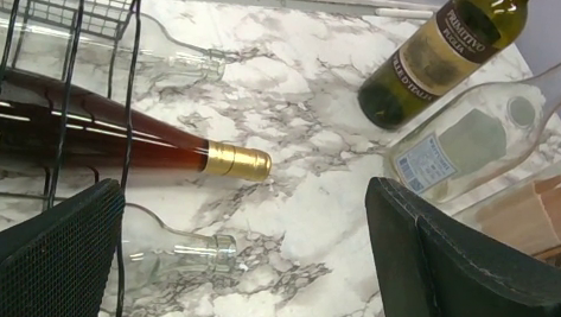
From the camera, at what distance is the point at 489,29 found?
487 millimetres

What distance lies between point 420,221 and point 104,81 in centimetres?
41.9

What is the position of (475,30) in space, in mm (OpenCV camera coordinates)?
(188, -124, 492)

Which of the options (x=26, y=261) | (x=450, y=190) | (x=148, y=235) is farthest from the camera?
(x=450, y=190)

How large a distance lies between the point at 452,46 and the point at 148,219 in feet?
1.113

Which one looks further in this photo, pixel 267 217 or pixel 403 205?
pixel 267 217

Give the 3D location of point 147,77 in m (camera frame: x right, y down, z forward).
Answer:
(-0.131, -0.080, 0.500)

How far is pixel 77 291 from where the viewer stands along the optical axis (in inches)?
4.38

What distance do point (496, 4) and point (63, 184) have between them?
1.370ft

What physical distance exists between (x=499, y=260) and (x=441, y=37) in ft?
1.526

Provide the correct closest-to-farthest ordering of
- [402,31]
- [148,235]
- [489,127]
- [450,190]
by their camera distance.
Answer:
[148,235]
[489,127]
[450,190]
[402,31]

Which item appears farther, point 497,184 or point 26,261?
point 497,184

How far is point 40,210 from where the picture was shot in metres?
0.391

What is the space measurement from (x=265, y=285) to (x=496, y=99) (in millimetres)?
275

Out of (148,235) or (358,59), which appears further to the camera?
(358,59)

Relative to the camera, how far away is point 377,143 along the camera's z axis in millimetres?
613

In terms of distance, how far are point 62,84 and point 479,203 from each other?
498 mm

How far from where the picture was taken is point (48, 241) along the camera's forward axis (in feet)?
0.315

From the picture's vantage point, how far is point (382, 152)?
0.611 metres

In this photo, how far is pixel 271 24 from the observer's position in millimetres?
620

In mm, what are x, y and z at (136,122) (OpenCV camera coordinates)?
(-114, -28, 404)

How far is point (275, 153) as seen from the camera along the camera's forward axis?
1.748 ft

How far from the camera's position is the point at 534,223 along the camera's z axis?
0.569m
